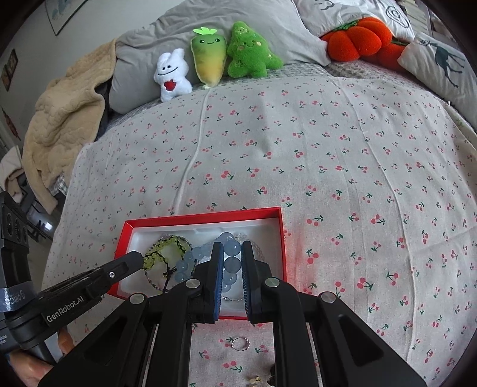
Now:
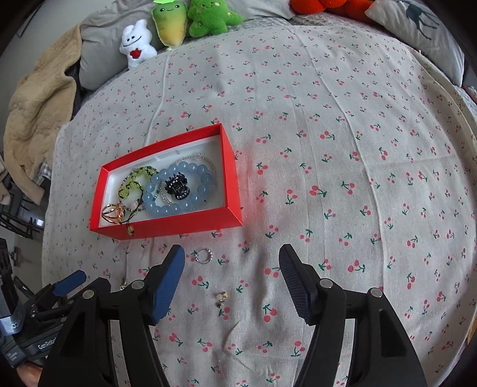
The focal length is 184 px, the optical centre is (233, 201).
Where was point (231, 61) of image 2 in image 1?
[277, 114]
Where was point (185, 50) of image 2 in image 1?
[226, 93]
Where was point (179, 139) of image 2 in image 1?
[228, 216]
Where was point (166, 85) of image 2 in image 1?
[203, 130]
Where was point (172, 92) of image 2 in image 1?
[210, 141]
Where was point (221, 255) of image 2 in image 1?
[259, 345]
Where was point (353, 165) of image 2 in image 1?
[399, 253]
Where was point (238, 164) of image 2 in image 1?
[286, 248]
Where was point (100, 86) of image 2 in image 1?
[128, 111]
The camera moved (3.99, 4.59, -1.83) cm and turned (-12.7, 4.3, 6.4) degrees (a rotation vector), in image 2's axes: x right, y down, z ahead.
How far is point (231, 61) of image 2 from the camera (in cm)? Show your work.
Match in image 1: (277, 114)
Lens distortion: too large to triangulate
Estimated depth ≈ 27.2 cm
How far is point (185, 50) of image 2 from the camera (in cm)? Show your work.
Match in image 1: (226, 93)
Lens distortion: too large to triangulate
Estimated depth ≈ 30.7 cm
